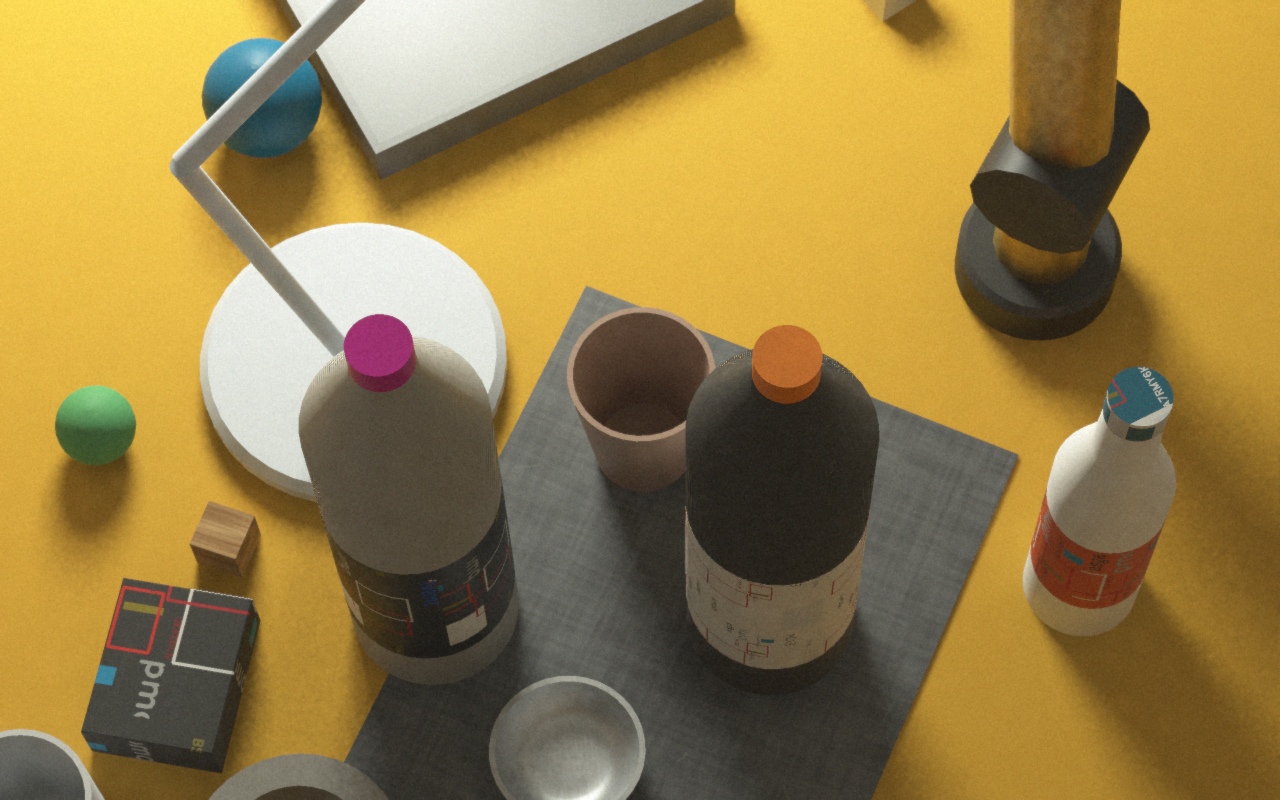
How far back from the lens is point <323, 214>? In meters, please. The photo places point <323, 214> at a depth of 1.65 m.
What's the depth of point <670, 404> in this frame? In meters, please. Looking through the camera, point <670, 404> is about 1.58 m away.
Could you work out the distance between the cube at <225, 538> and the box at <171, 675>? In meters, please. As the crow flies, the cube at <225, 538> to the box at <171, 675> is 0.08 m.
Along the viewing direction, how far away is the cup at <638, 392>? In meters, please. The camera is separated from the cup at <638, 392> by 1.58 m.
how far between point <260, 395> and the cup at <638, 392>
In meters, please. Between point <260, 395> and the cup at <638, 392>, the distance is 0.20 m.
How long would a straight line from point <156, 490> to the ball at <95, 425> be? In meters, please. The direct distance between point <156, 490> and the ball at <95, 425> works out to 0.05 m.
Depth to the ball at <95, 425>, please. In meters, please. From the look of it, the ball at <95, 425> is 1.55 m from the camera.
